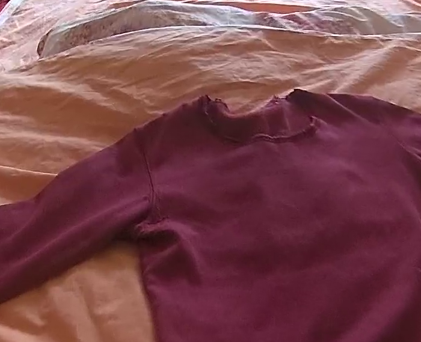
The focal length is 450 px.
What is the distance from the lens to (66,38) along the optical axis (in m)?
0.802

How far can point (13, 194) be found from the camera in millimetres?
524

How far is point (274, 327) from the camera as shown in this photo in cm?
40.7

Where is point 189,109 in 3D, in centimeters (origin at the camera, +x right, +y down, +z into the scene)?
(-2.8, -8.4, 61.6)

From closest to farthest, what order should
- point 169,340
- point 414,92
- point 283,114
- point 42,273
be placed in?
point 169,340, point 42,273, point 283,114, point 414,92

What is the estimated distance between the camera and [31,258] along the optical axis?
0.444 metres

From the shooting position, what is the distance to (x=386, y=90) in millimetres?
718

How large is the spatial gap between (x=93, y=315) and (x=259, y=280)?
171mm

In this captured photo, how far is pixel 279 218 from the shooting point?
19.70 inches

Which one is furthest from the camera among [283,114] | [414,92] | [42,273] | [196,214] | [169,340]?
[414,92]

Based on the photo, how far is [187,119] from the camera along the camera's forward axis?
61.0cm

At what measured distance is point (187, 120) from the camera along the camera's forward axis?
61.0 cm

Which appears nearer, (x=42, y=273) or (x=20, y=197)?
(x=42, y=273)

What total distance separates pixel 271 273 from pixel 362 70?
44.9cm

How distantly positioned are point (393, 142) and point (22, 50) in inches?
36.27

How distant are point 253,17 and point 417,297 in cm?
64.4

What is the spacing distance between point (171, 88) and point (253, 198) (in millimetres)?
226

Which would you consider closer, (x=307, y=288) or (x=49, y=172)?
(x=307, y=288)

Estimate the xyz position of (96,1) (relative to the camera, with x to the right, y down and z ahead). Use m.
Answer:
(-0.337, -0.537, 1.305)

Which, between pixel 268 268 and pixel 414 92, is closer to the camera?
pixel 268 268

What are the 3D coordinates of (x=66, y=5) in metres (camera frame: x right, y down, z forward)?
(-0.438, -0.541, 1.318)

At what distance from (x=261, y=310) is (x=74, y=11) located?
112.8 cm

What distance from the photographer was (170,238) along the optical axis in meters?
0.477
